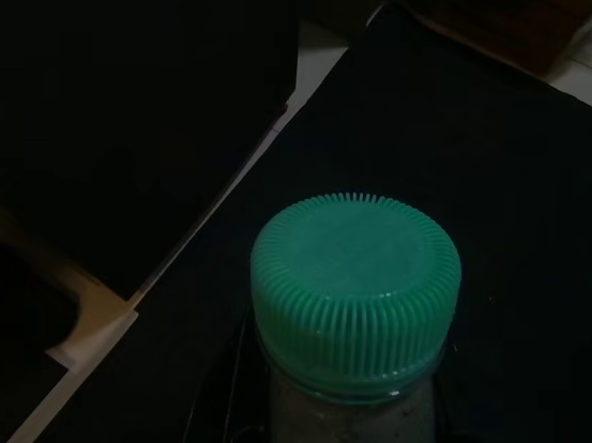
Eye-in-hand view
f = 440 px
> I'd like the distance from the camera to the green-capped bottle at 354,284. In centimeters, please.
about 6 centimeters
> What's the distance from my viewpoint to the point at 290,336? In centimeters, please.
about 6 centimeters
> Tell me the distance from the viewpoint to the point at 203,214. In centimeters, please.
about 63 centimeters
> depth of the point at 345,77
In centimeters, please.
about 77 centimeters
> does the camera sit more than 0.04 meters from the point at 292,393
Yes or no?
yes
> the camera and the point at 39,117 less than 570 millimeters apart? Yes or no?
yes
